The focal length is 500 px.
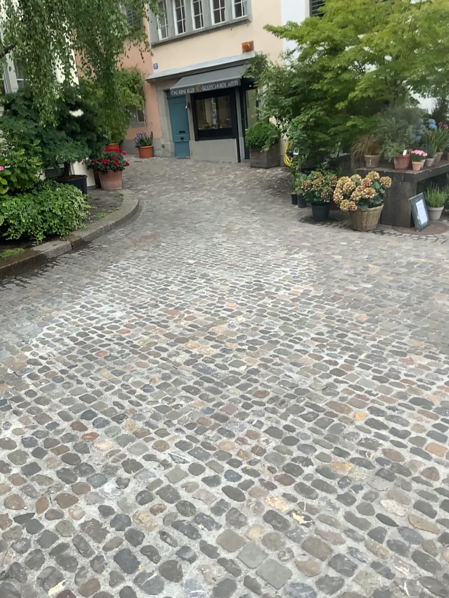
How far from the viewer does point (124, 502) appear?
218 centimetres

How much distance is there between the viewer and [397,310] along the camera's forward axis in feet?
13.6

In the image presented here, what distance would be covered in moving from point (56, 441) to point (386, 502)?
5.45ft

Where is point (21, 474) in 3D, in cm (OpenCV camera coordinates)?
(-97, 88, 239)

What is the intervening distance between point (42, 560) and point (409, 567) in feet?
4.51

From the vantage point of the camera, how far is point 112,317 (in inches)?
171

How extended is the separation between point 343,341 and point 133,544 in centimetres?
219

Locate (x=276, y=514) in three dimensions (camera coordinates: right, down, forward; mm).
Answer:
(220, 929, 2082)

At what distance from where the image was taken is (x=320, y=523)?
2.03 meters

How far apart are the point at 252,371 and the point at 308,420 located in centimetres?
66

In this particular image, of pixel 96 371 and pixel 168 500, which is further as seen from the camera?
pixel 96 371

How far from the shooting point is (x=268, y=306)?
14.5ft

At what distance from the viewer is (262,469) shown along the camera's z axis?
235cm

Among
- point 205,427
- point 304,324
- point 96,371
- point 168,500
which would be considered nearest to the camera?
point 168,500

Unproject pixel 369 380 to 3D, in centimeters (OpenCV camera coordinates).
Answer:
(91, 55, 309)

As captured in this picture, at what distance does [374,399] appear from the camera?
288 centimetres

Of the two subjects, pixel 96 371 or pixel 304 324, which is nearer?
pixel 96 371

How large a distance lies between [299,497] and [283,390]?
93cm

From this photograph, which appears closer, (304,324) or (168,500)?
(168,500)

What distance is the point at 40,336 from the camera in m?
4.02

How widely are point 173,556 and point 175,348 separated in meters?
1.89

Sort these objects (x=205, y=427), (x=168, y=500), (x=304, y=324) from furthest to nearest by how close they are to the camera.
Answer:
(x=304, y=324)
(x=205, y=427)
(x=168, y=500)

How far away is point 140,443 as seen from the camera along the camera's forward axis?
2584mm
